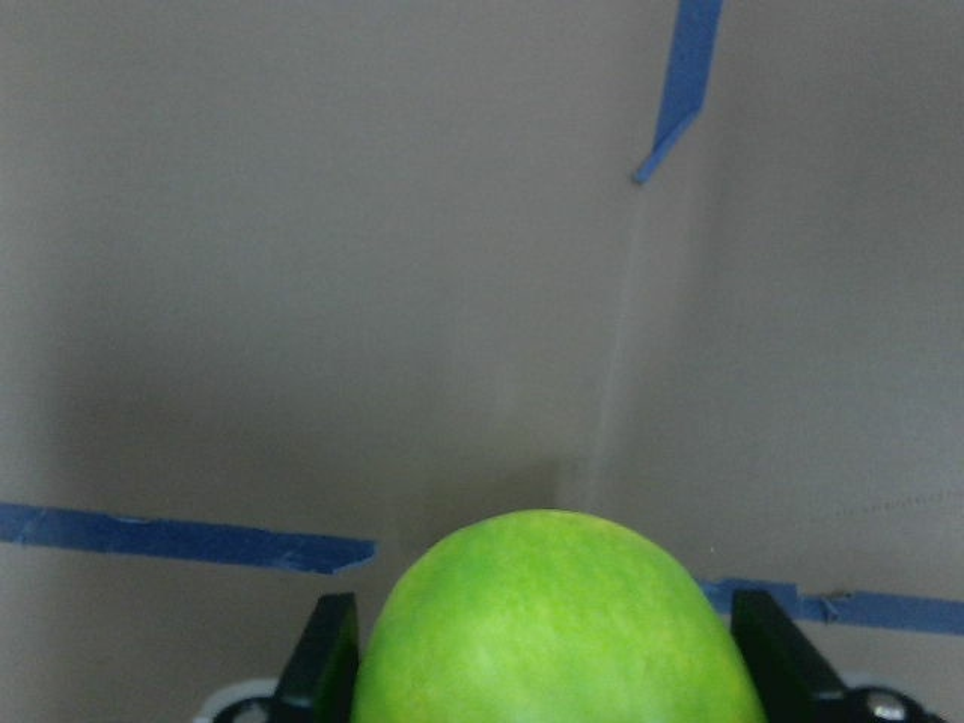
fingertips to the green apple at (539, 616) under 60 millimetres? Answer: Yes.
